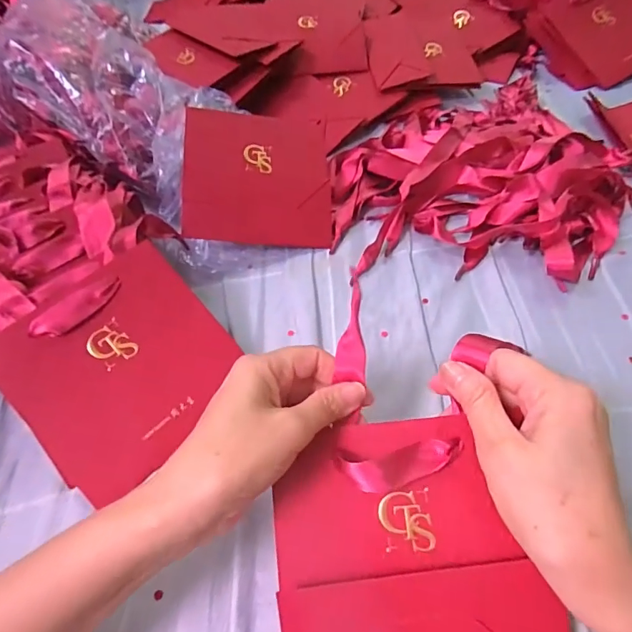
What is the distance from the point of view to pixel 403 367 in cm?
33.8

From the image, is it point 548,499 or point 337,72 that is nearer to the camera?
point 548,499

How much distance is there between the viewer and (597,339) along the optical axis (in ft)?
1.104

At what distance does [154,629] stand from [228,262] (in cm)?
28.4

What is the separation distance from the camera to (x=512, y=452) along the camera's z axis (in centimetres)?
18.9

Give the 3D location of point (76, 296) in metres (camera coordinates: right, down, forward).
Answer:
(-0.171, -0.014, 0.310)

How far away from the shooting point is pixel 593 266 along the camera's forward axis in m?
0.378

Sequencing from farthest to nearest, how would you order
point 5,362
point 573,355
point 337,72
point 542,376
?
point 337,72 > point 573,355 > point 5,362 > point 542,376

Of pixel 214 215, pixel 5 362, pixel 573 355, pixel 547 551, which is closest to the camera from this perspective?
pixel 547 551

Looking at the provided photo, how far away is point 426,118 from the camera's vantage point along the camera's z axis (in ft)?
1.734

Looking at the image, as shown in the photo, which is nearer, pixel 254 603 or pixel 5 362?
pixel 254 603

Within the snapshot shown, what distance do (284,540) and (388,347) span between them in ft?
0.553

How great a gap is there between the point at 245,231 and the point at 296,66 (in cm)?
26.4

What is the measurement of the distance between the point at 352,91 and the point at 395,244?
0.829 feet

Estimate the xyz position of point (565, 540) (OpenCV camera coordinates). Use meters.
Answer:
(0.098, 0.089, 0.171)

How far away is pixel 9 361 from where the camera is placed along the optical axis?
293 millimetres

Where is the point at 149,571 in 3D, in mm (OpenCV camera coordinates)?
(-75, 114, 194)

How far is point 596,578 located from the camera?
165 millimetres

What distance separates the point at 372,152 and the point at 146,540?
40.6cm

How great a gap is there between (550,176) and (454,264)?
0.132 metres

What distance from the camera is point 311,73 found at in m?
0.547

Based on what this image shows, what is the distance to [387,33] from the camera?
554 millimetres
